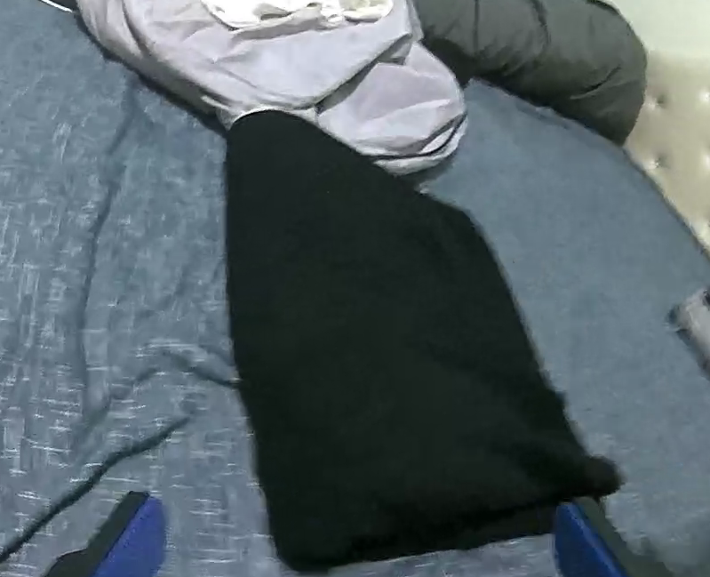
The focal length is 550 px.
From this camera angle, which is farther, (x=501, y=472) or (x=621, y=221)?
(x=621, y=221)

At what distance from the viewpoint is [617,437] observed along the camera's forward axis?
41.6 centimetres

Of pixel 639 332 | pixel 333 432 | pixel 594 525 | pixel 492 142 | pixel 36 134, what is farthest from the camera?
pixel 492 142

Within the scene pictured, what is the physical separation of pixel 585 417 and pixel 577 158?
0.629 meters

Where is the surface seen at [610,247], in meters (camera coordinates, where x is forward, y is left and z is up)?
(0.700, -0.352, 0.062)

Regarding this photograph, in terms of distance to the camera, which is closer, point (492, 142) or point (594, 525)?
point (594, 525)

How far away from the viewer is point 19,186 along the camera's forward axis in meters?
0.299

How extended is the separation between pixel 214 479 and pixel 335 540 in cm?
6.8

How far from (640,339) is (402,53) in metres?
0.413

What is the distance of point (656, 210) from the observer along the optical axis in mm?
903

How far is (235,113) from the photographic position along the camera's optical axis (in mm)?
419

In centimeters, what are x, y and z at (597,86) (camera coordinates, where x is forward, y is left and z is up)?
(96.3, -47.7, 41.1)

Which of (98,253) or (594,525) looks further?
(98,253)

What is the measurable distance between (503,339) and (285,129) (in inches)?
8.30

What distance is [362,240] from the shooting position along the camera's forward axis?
13.68 inches

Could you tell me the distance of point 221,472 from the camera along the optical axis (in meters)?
0.256

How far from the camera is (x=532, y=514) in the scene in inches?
11.64

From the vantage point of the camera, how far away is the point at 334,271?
12.63 inches

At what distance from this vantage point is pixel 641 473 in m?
0.394

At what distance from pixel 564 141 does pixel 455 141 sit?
44.6 centimetres

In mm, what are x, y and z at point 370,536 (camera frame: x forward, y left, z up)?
(230, -7, -112)

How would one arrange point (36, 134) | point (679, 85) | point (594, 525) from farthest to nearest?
point (679, 85) → point (36, 134) → point (594, 525)

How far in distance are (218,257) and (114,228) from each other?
0.231ft
